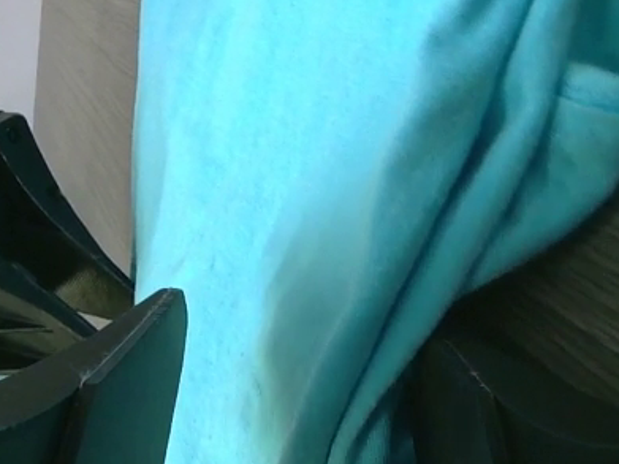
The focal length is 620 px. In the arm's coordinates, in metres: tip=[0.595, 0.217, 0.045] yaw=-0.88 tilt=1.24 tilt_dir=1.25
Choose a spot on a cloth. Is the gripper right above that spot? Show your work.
Cloth: at (410, 57)
Spot straight below the gripper: (295, 301)
Gap right in the picture ≈ 0.041 m
Gap up in the picture ≈ 0.048 m
Picture right, in the arm's axes = (cos(yaw), sin(yaw)) = (cos(-0.88), sin(-0.88)) = (0.637, -0.771)
Picture up, in the arm's axes = (-sin(yaw), cos(yaw)) = (0.771, 0.637)
Move = gap right · picture right + gap up · picture up = 0.041 · (0.637, -0.771) + 0.048 · (0.771, 0.637) = (0.063, -0.001) m
Target = tip + move = (0.595, 0.217) + (0.063, -0.001) = (0.658, 0.216) m
Length of the move = √(0.063² + (-0.001)²) = 0.063 m
Lined up (within 0.02 m)? 0.063 ≥ 0.02, so no
